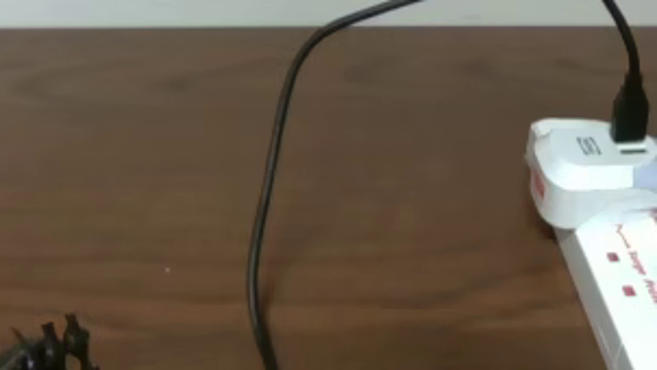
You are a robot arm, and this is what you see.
From the lens, point [449, 214] is about 390 mm away.
Looking through the camera, point [53, 46] is about 599 mm away.
The z-distance from the camera to point [296, 242] is 379 mm.
A straight line from point [449, 214] to point [53, 46] would be 381 mm long.
Depth comparison of point [242, 33] and point [655, 166]: the farther is point [242, 33].
